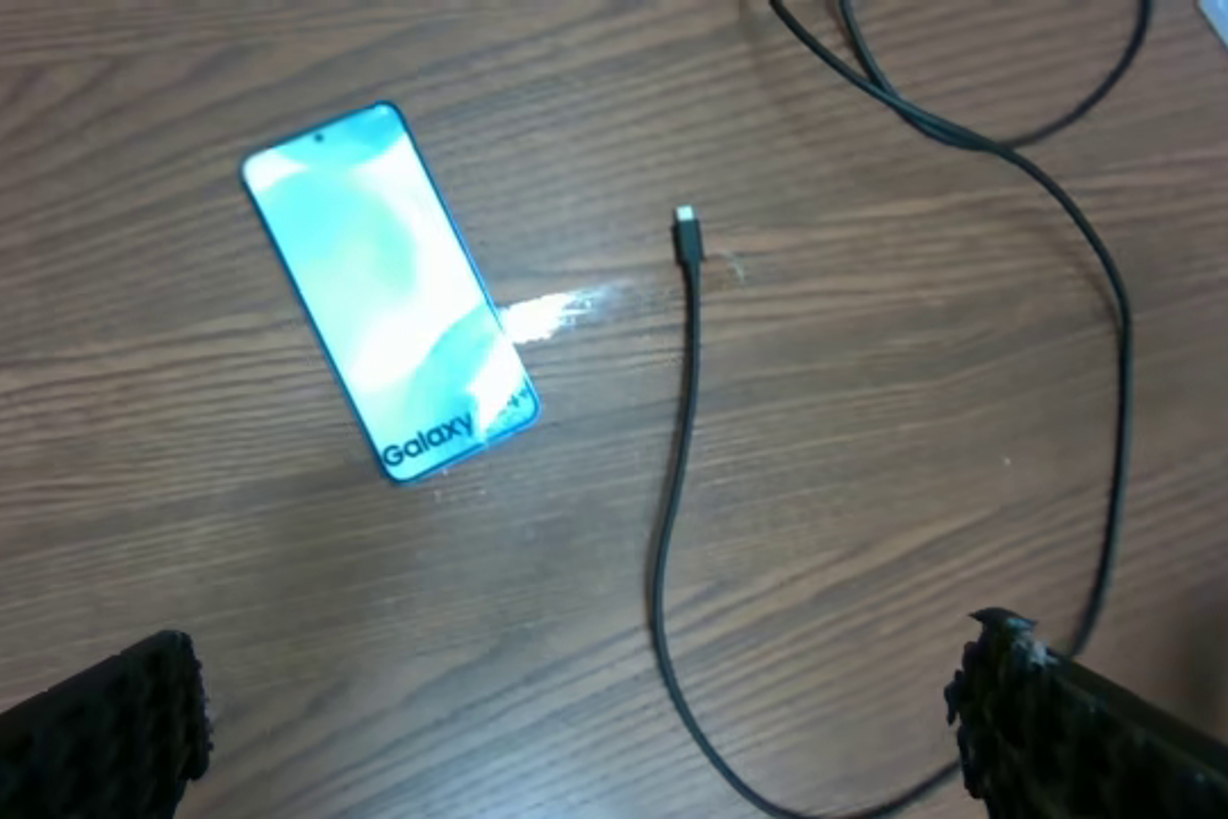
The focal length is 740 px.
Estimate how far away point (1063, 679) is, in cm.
7.8
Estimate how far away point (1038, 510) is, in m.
0.382
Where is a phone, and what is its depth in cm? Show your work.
Location: (387, 287)
Edge pixels: (315, 129), (474, 451)
Span in pixels = √((474 − 315)² + (451 − 129)²) = 359 px
Physical span ≈ 15.6 cm
Depth = focal length × physical span / span in pixels = 740 × 15.6 / 359 = 32.2 cm
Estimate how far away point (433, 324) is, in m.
0.326
